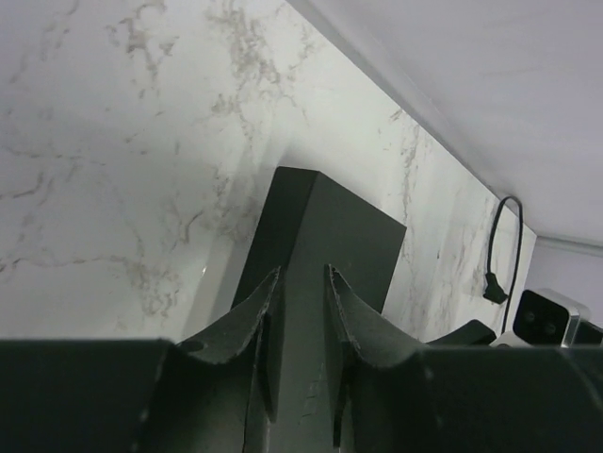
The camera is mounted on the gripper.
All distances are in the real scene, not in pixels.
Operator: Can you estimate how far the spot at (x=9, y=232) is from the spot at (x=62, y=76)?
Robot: 0.047 m
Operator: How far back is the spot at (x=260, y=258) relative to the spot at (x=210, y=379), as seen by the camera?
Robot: 0.121 m
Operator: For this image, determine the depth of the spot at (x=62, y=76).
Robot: 0.106 m
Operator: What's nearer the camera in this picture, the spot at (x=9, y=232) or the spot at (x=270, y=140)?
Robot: the spot at (x=9, y=232)
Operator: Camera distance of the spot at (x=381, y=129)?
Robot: 0.237 m
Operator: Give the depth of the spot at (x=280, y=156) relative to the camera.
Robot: 0.176 m
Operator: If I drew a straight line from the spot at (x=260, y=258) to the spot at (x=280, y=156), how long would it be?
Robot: 0.049 m
